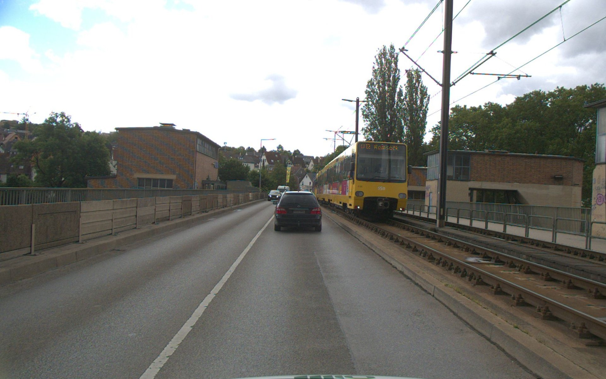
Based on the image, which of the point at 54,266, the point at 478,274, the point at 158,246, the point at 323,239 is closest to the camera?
the point at 478,274

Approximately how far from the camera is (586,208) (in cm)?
2203

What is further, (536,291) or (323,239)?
(323,239)

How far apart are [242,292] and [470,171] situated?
40345mm

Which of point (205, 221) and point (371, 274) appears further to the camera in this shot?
point (205, 221)

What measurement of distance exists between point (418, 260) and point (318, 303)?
154 inches

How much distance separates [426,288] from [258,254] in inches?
204

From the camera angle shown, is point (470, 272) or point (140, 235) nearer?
point (470, 272)

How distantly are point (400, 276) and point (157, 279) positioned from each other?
14.1 feet

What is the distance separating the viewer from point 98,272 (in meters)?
9.40

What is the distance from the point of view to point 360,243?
15343mm

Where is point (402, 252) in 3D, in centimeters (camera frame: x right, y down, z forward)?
(217, 144, 1168)

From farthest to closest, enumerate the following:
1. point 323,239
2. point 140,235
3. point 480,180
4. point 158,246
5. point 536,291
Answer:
point 480,180, point 323,239, point 140,235, point 158,246, point 536,291

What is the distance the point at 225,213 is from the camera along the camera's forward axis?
32.3 m

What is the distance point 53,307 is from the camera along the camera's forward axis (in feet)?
21.6

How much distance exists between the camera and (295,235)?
1787cm

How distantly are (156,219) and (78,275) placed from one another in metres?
8.87

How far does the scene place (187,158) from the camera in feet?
237

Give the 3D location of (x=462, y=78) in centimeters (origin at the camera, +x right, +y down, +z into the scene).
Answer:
(586, -389, 1933)

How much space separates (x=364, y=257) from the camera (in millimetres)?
11949

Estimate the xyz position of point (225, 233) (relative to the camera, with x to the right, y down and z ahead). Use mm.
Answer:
(-2908, 1590, 17937)

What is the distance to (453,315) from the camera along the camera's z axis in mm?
6417

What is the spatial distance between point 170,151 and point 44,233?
6401 cm
